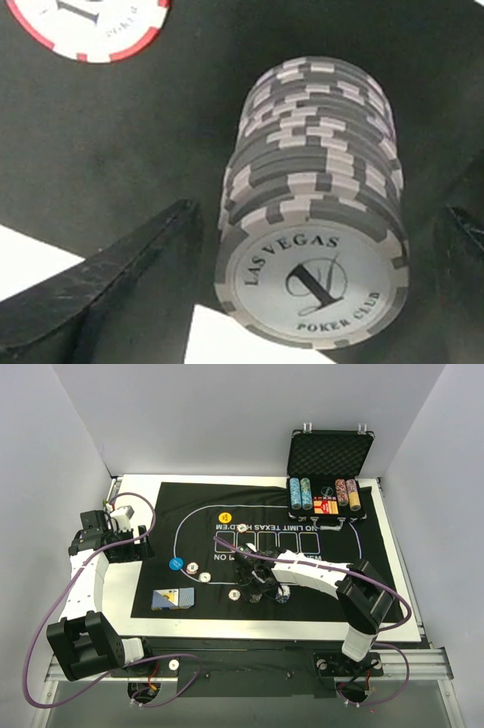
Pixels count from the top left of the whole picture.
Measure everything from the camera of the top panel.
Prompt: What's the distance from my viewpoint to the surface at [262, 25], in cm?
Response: about 15.8 centimeters

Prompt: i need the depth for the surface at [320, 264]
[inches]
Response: about 5.0 inches

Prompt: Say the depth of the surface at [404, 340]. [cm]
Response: about 21.6 centimeters

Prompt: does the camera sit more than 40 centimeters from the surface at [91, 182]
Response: no

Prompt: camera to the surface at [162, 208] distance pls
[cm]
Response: about 19.6 centimeters

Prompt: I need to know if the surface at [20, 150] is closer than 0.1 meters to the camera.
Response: no

